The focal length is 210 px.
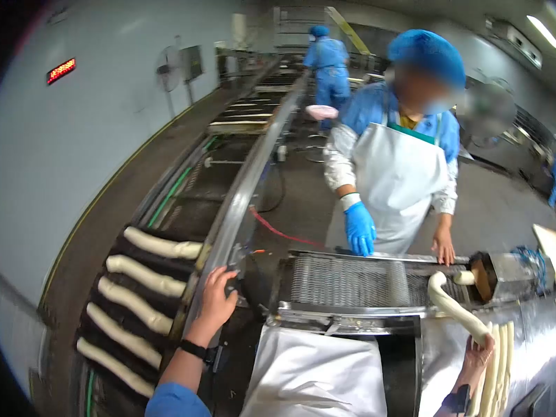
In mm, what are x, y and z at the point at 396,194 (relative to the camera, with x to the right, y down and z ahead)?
(374, -48, 605)

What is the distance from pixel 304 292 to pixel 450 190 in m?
0.664

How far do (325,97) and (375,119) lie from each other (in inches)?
75.14

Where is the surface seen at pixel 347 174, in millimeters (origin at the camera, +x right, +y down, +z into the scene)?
(216, -109, 646)

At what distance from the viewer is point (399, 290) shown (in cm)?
54.6

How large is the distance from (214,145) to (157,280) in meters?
0.928

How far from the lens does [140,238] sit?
2.126 feet

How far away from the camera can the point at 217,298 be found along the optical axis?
16.95 inches

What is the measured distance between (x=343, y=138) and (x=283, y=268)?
0.504m

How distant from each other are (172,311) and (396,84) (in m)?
0.877

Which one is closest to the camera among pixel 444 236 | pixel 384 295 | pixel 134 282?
pixel 134 282

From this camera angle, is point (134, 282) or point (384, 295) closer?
point (134, 282)

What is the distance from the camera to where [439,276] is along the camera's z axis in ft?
1.713

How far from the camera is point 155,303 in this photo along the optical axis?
1.491ft

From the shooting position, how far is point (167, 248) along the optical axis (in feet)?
1.986

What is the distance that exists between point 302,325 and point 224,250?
35.6 cm

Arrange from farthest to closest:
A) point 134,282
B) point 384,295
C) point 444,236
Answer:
point 444,236
point 384,295
point 134,282

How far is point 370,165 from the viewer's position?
61.8 cm

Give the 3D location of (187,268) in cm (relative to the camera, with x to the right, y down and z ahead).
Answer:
(-25.4, 16.1, 54.1)

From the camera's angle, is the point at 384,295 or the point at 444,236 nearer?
the point at 384,295

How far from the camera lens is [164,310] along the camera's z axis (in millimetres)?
447

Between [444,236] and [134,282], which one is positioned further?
[444,236]

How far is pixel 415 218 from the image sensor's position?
2.283ft
